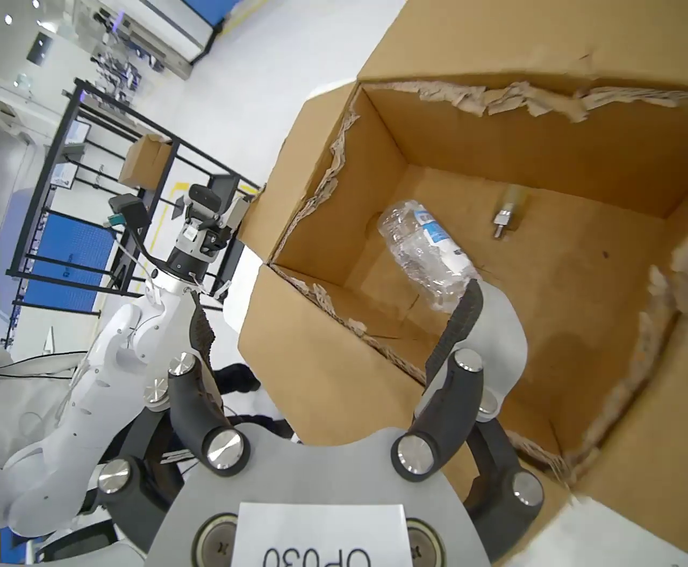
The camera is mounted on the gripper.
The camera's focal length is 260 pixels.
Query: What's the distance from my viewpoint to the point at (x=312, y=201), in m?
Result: 0.295
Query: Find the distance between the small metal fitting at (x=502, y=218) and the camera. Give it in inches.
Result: 11.3
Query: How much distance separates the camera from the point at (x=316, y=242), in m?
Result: 0.332
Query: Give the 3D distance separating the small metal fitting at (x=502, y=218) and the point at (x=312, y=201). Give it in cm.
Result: 22.3
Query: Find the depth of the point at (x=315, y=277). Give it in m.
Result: 0.362
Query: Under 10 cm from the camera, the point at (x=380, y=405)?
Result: no
